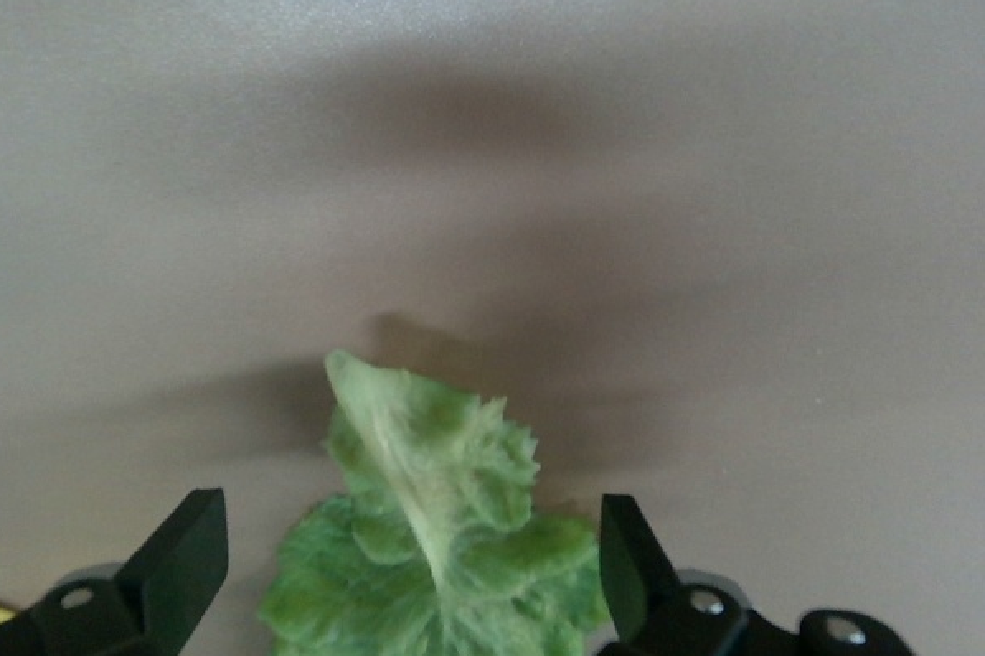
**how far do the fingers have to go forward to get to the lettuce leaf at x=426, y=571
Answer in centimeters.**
3.2

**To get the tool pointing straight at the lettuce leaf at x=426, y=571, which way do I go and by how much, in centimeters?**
0.0 to the right and 3.6 down

